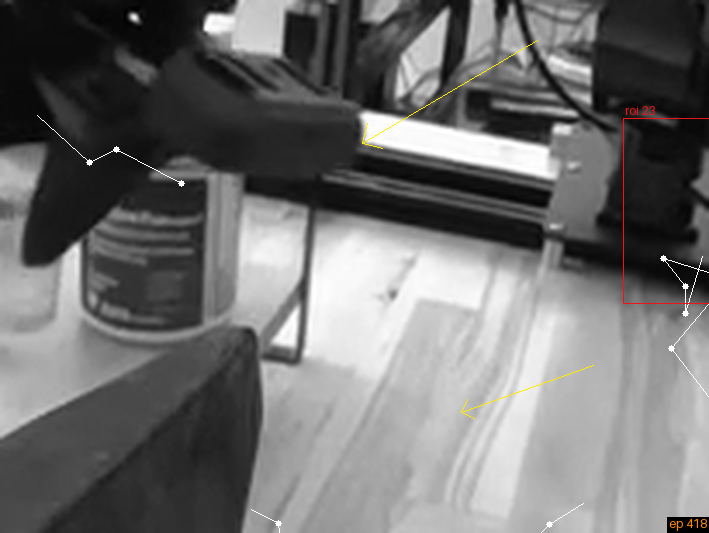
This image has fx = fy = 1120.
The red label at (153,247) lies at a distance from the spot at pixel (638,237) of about 320 mm.
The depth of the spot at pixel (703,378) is 565 mm.
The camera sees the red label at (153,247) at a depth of 450 mm.
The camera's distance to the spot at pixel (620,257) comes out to 652 mm.
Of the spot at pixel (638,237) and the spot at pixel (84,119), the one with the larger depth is the spot at pixel (638,237).
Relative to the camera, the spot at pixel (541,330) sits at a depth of 597 mm.
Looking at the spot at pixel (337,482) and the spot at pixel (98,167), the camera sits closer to the spot at pixel (98,167).
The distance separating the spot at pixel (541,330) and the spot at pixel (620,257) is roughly 89 mm.
